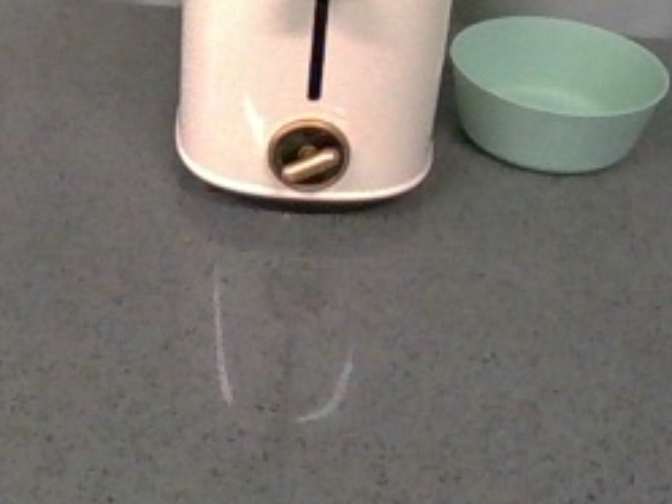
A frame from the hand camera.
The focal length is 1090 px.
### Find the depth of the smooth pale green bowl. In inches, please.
That's 22.4 inches.

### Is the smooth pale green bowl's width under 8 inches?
yes

